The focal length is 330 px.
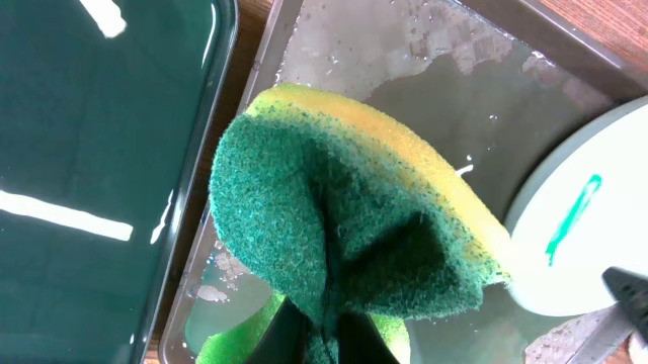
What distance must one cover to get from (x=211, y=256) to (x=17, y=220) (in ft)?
0.318

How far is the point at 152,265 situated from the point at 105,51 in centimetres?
11.7

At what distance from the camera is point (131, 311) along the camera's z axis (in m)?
0.201

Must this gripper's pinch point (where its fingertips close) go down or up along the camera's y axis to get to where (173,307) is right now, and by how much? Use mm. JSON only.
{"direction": "down", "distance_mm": 44}

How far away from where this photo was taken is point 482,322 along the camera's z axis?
27.9cm

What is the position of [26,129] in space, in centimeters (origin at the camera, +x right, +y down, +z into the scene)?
(-13.8, -2.4, 15.1)

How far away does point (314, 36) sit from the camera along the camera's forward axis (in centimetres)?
16.1

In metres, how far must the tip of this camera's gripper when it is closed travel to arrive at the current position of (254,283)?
0.130

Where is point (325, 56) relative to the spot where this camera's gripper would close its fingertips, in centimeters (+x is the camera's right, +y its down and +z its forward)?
(0.2, -9.8, 7.1)

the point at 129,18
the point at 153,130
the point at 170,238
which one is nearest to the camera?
the point at 129,18

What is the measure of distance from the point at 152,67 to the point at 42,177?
0.258ft

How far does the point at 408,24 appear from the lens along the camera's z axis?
0.552 feet

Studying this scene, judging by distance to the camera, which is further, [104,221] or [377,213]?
[104,221]

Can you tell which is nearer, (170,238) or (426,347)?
(170,238)

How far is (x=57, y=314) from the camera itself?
191mm

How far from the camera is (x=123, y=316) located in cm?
20.1

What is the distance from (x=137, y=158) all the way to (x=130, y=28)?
0.199 feet

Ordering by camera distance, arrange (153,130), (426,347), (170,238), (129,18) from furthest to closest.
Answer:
(426,347), (170,238), (153,130), (129,18)

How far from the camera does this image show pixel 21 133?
0.496 ft

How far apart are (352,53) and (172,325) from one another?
0.644 ft

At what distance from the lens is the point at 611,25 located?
0.642ft

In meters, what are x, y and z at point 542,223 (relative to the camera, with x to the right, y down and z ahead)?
(0.156, 0.030, 0.233)

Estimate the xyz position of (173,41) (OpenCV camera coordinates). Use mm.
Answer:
(-69, -64, 150)

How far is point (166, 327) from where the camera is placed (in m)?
0.207

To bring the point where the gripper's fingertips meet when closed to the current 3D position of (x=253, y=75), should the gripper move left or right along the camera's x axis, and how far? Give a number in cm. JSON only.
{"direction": "left", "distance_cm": 3.3}

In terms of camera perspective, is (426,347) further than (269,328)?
Yes

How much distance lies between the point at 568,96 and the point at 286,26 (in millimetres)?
181
